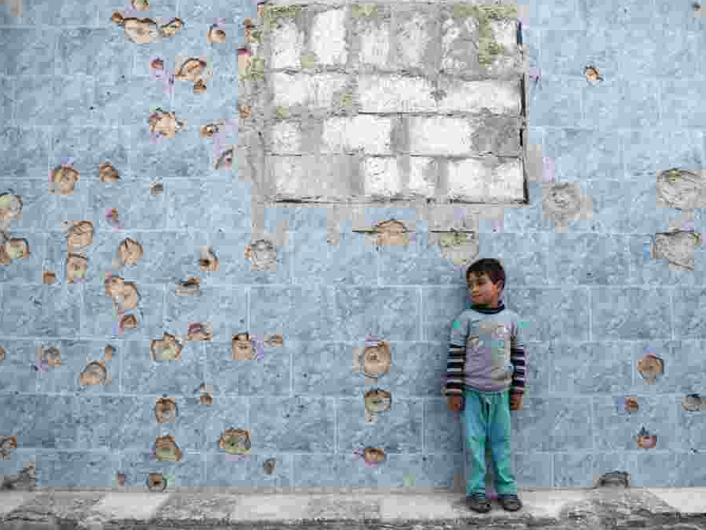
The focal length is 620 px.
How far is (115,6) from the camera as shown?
10.3 ft

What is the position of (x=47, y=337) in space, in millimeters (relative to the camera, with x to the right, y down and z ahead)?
(-1431, 341, 2934)

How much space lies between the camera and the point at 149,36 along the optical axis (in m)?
3.11

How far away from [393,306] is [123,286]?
129 centimetres

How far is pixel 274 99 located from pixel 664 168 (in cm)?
196

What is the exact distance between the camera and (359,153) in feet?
9.87

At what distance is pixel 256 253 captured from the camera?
297cm

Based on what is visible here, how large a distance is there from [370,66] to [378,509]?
206 cm

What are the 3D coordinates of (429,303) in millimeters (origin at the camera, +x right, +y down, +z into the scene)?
(363, 180, 2932)

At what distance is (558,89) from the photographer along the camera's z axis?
3071 mm

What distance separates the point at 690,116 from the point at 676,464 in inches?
67.1

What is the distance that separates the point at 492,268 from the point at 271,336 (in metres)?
1.08

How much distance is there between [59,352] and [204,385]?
695 mm

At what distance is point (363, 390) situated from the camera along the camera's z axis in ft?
9.52

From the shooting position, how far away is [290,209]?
2.98 meters

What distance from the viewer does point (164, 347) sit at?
2935 millimetres

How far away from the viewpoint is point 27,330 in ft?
9.63

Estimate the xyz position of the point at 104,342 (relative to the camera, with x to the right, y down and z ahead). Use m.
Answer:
(-1.17, 0.36, 2.93)
